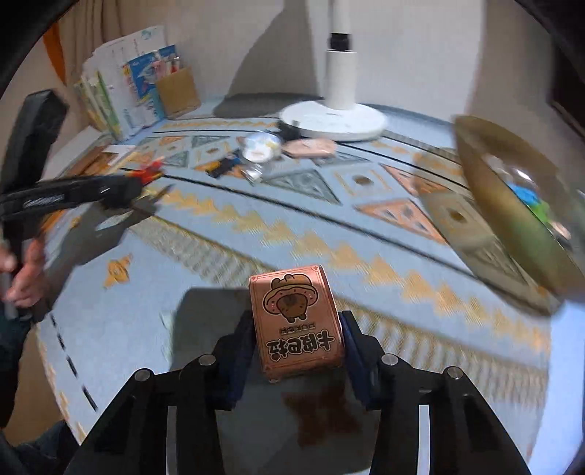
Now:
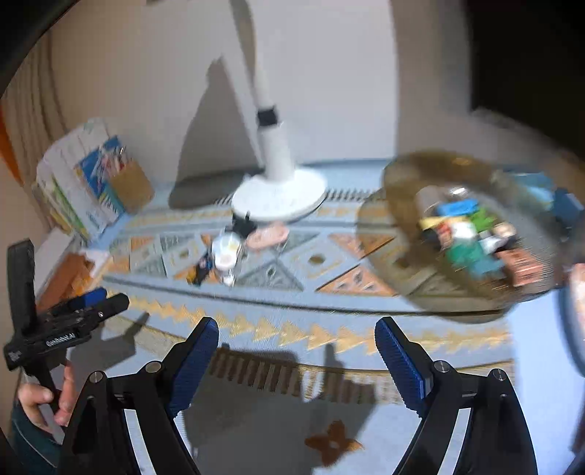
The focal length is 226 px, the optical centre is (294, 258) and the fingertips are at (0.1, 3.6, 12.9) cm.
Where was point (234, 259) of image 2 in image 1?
[267, 155]
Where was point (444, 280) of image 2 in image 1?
[500, 253]
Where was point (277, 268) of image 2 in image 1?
[314, 177]
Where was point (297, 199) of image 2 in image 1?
[352, 124]
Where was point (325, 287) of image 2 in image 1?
[367, 208]
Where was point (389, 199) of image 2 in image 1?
[456, 150]
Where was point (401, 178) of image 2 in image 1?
[471, 135]
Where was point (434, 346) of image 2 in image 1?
[480, 319]
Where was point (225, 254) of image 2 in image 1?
[259, 149]
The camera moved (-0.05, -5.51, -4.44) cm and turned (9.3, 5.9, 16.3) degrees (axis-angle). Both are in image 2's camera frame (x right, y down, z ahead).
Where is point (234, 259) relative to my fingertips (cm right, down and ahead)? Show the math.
Match in image 1: (267, 155)
Lens distortion: too large to triangulate
Depth by eye: about 26.1 cm
Right of the camera: about -7.2 cm
Down from the camera: about 0.2 cm
From the fingertips = (right, down, depth) - fingertips = (-7.2, 0.2, 26.1) - (0.1, 3.6, 12.9) = (-7.3, -3.4, 13.2) cm
Would closing now pinch that exact spot? no
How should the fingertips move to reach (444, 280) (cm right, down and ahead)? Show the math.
Match in image 1: (500, 253)
Lens distortion: too large to triangulate
Depth by eye: about 21.0 cm
Right of the camera: about 16.6 cm
Down from the camera: about 2.4 cm
From the fingertips = (right, down, depth) - fingertips = (16.6, 2.4, 21.0) - (0.1, 3.6, 12.9) = (16.5, -1.2, 8.1) cm
Would closing now pinch that exact spot? no
